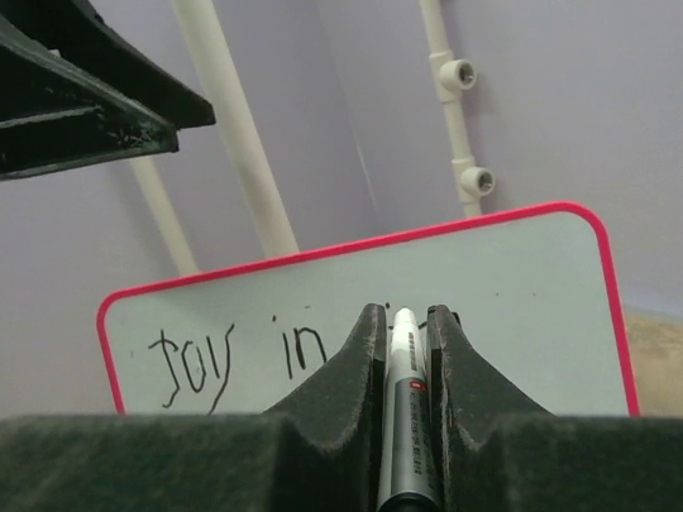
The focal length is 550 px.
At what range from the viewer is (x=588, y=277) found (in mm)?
295

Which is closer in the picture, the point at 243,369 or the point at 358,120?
the point at 243,369

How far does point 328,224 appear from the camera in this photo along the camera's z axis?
3.151 feet

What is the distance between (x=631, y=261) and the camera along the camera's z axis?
64.0 cm

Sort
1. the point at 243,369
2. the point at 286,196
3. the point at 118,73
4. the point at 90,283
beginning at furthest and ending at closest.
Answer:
1. the point at 286,196
2. the point at 90,283
3. the point at 243,369
4. the point at 118,73

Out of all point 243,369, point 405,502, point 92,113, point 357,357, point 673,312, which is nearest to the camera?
point 405,502

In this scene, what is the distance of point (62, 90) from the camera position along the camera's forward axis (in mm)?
258

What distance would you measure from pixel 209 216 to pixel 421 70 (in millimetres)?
374

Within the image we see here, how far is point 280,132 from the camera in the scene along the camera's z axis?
0.883 meters

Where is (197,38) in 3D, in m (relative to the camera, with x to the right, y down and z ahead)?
(-0.093, -0.143, 0.375)

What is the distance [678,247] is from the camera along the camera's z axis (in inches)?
23.02

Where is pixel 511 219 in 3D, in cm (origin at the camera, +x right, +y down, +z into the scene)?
(9.8, -2.1, 30.8)

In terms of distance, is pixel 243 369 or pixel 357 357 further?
pixel 243 369

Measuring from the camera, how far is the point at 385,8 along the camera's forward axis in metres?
0.780

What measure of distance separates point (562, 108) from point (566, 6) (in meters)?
0.113

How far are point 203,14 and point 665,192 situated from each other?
50.1 cm

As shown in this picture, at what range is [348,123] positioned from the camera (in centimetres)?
95.7

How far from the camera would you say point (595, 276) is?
0.964 ft

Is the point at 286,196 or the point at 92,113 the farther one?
the point at 286,196

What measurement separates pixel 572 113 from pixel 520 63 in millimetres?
89

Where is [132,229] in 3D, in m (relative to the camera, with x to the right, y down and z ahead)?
(-0.276, -0.036, 0.776)

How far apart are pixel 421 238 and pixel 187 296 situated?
0.554 feet

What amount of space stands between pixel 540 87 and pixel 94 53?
0.504 metres
